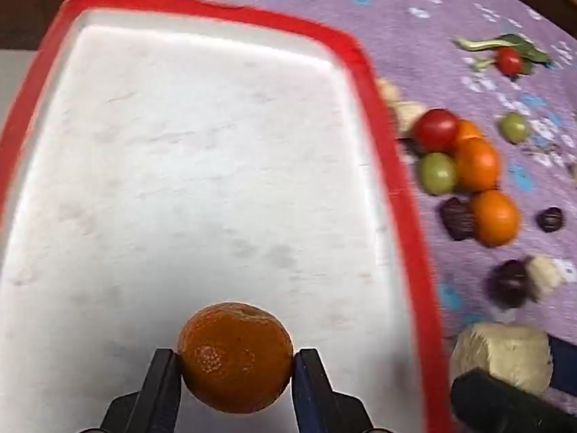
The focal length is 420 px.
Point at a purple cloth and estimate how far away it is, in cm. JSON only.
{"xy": [427, 5], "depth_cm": 40.9}
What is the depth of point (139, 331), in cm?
17.5
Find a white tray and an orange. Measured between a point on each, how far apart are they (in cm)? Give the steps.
White tray: at (188, 11), depth: about 25.6 cm
Orange: at (236, 358), depth: about 11.1 cm
Gap in the image plane: about 19.8 cm
Depth gap = 25.6 - 11.1 = 14.5 cm
Distance = sqrt(gap in the image plane^2 + depth gap^2) = sqrt(19.8^2 + 14.5^2) = 24.5 cm
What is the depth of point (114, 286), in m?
0.181
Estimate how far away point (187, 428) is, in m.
0.161
